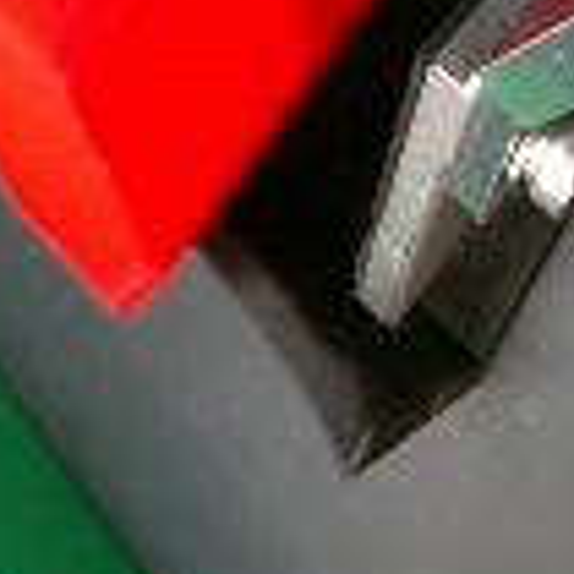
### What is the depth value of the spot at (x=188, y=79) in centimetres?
11.4 cm

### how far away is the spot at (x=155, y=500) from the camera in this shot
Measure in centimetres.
22.2 cm

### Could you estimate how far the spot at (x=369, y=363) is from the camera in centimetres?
13.6 cm

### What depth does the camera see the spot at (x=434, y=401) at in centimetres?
15.1 cm

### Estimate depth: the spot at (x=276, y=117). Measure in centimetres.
12.6 cm

